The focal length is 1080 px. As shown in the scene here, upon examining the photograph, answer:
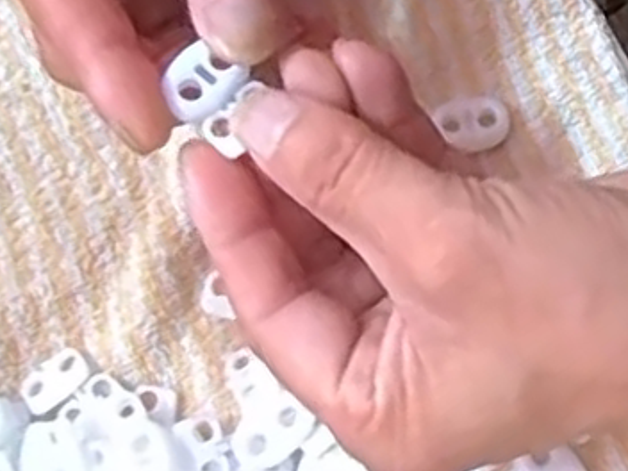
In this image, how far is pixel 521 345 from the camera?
21.1 centimetres

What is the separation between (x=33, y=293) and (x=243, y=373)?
0.203ft

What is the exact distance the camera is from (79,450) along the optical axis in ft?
0.93

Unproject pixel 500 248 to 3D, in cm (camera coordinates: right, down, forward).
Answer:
(3.6, 0.3, 20.8)

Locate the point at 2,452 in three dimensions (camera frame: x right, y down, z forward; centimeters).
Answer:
(-7.9, 5.6, 28.9)

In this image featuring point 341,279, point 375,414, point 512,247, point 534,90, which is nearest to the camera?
point 512,247

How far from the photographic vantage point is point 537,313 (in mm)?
208

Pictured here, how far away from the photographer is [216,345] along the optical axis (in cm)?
29.9

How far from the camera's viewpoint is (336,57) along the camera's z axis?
25.0 cm

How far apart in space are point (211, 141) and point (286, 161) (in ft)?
0.08

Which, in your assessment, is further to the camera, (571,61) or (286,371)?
(571,61)

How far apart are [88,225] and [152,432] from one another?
63mm

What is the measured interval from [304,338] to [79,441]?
0.08 meters

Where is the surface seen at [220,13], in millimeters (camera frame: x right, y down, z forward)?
(-20, -49, 244)

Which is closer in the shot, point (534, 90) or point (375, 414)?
point (375, 414)

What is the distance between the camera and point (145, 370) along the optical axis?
297 millimetres

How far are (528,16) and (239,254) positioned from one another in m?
0.12

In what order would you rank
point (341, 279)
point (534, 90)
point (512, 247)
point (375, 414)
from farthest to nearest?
point (534, 90), point (341, 279), point (375, 414), point (512, 247)

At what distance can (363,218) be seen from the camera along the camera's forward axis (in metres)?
0.22

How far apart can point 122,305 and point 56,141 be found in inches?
2.04

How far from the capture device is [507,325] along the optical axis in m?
0.21

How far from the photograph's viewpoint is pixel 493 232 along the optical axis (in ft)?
0.68

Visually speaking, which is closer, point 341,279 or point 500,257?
point 500,257
